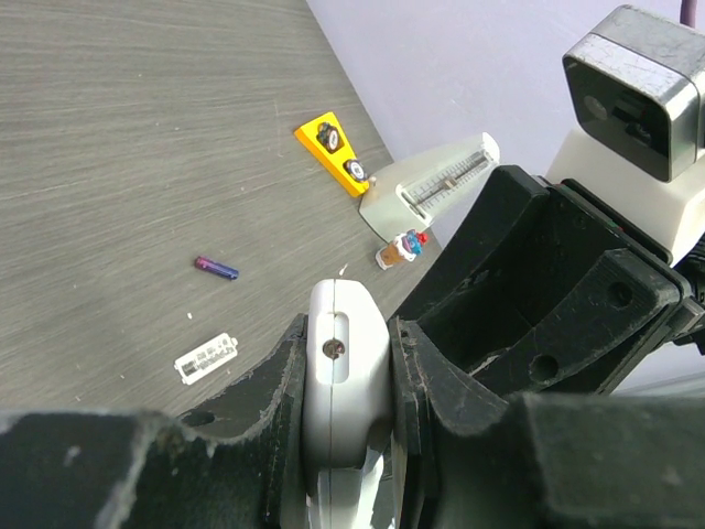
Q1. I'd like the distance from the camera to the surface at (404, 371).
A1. Around 0.098 m

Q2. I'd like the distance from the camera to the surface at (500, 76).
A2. Around 0.756 m

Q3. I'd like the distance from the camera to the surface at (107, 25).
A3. Around 0.492 m

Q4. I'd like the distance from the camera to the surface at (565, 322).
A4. Around 0.152 m

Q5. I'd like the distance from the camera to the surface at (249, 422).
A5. Around 0.069 m

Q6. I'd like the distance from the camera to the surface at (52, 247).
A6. Around 0.371 m

